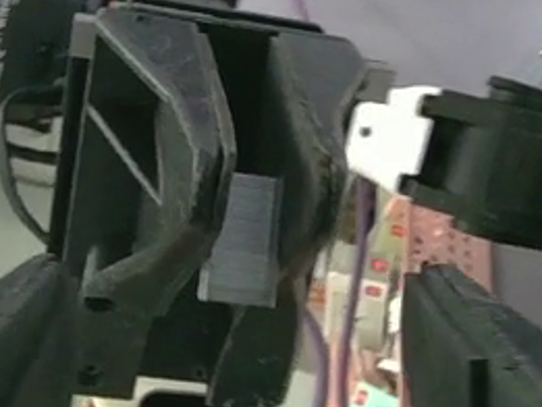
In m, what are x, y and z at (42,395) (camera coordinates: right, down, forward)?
(-0.032, 0.027, 0.127)

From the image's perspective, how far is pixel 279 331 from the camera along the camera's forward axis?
22.3cm

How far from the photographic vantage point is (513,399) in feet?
0.301

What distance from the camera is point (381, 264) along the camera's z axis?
820mm

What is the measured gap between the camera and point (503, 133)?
484 millimetres

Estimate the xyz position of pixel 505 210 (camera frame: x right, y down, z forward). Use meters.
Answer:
(0.126, 0.004, 0.488)

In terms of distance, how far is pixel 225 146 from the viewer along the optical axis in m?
0.145

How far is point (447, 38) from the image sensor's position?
81.7cm

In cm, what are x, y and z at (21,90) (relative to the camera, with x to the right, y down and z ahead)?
(-7.9, -3.6, 28.3)

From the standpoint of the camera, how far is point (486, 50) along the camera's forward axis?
82.2 cm

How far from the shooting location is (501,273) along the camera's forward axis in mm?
765

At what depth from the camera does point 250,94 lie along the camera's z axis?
0.210 m
